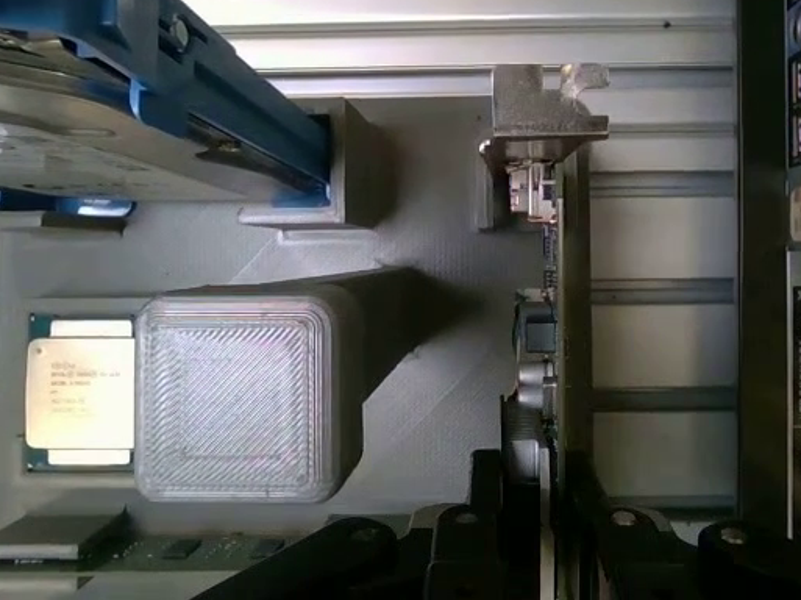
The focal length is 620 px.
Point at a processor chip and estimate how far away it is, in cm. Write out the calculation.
Position in the image: (80, 378)
Edge pixels: (79, 338), (79, 449)
Span in pixels = 449 − 338 = 111 px
Physical span ≈ 3.7 cm
Depth = focal length × physical span ÷ span in pixels = 620 × 3.7 ÷ 111 = 20.7 cm
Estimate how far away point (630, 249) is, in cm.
22.6
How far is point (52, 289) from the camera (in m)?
0.223
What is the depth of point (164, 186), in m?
0.182
